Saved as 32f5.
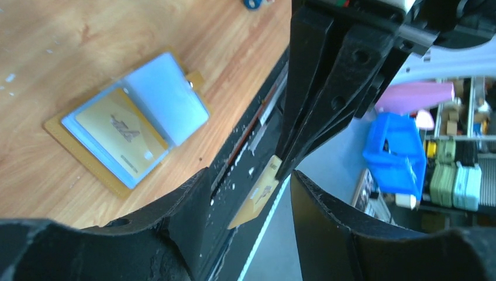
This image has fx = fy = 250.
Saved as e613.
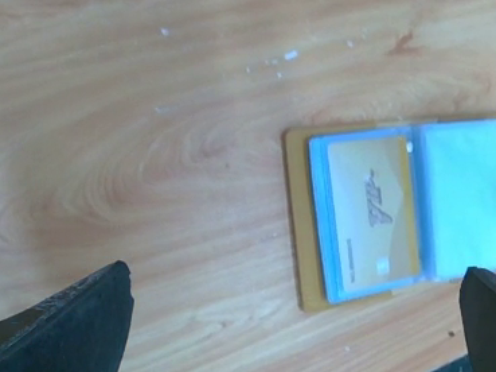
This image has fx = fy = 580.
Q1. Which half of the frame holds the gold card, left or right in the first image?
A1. left

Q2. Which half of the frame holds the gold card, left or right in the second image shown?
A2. right

